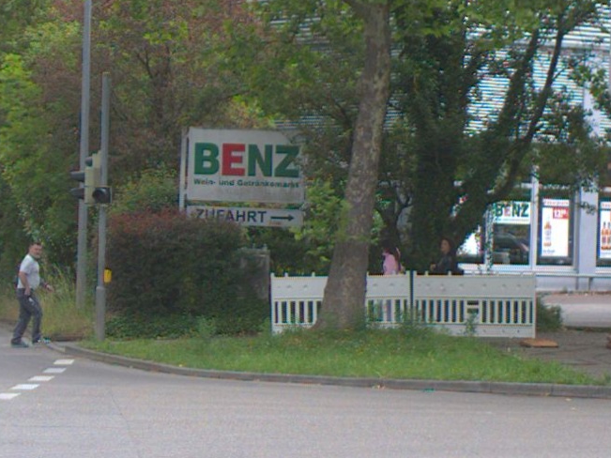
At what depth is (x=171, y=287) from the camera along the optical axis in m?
53.4

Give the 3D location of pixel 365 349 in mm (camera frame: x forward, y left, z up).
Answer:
(44212, -816, -1645)

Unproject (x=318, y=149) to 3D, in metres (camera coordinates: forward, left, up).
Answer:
(55.37, -0.23, 1.35)

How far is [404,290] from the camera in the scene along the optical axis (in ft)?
162

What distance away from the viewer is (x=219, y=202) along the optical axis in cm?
5572

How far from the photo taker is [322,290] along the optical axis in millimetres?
49567

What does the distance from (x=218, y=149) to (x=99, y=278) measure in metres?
7.67

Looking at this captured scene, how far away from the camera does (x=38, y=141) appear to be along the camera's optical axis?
59820 millimetres

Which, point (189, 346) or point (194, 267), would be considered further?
point (194, 267)

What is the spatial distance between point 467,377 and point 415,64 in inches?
378

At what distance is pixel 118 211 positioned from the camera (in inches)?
2301

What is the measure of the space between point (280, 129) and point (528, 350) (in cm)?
1209

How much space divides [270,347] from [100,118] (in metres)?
18.2

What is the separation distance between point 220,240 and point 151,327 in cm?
184

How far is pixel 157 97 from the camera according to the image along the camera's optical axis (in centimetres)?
5951

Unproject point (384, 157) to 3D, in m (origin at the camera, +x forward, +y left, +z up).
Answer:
(46.73, -1.13, 1.03)

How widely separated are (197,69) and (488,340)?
51.3ft

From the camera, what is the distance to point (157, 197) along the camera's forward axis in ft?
182

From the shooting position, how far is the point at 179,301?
5345cm
